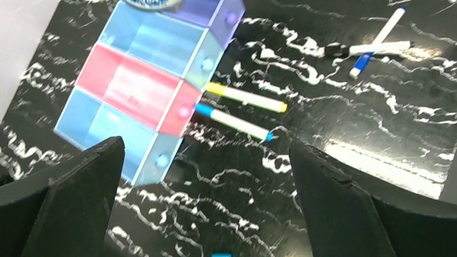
From the camera's spot, on which side of the blue-capped pen at <364, 58> should I tell someone to look for the yellow-ended pen at <224, 91>, left or right? left
If this shot were printed on clear film and looked at from the back, would the yellow-ended pen at <224, 91> appear on the right or left of the blue-capped pen at <364, 58>? right
